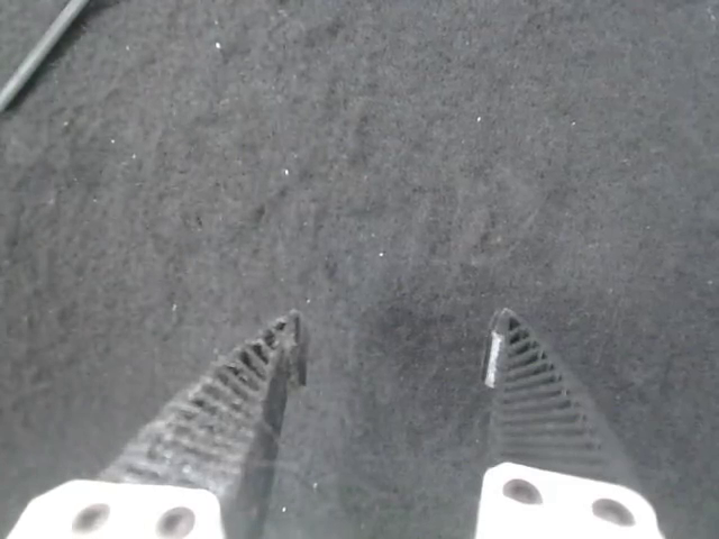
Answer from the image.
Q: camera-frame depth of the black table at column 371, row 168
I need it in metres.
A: Estimated at 0.151 metres.
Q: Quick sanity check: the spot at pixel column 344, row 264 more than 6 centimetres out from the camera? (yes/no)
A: Yes.
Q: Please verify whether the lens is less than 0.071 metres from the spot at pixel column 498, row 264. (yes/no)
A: No.
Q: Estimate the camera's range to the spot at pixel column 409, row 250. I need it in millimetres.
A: About 148 millimetres from the camera.
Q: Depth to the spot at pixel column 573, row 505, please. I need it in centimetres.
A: I'd estimate 7.3 centimetres.
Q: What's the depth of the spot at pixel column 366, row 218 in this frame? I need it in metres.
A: Roughly 0.150 metres from the viewpoint.
